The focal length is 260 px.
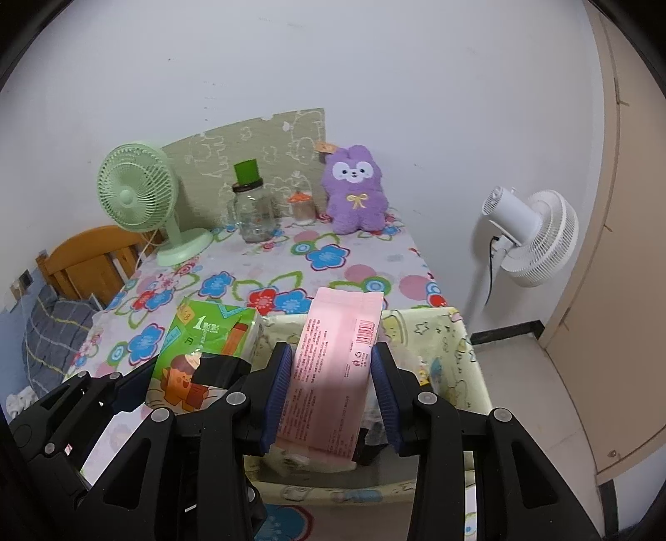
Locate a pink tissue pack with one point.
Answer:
[333,366]

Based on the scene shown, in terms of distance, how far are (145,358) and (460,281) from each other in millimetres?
924

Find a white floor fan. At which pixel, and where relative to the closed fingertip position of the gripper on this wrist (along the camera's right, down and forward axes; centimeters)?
[529,232], offset (50.0, -16.9, 36.8)

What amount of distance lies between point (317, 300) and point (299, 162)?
56.1cm

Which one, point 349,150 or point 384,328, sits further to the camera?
point 349,150

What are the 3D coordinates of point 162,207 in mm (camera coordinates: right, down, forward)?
(-361, -166, 443)

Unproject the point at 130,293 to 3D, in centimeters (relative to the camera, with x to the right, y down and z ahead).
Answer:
(-47.5, 1.9, 47.1)

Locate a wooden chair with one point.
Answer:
(91, 258)

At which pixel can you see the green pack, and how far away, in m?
(207, 345), 0.120 m

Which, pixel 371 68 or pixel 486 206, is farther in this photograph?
pixel 486 206

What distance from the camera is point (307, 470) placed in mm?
176

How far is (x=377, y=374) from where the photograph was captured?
0.103m

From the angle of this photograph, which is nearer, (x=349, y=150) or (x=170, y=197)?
(x=170, y=197)

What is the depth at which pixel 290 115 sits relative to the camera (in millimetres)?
519

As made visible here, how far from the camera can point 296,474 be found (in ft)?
0.581

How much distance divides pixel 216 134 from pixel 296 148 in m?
0.217

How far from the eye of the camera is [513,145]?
531mm

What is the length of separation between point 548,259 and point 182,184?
0.968 metres

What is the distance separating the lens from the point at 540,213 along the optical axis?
0.481m

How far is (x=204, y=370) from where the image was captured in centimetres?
11.3

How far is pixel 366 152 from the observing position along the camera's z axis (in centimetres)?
55.3
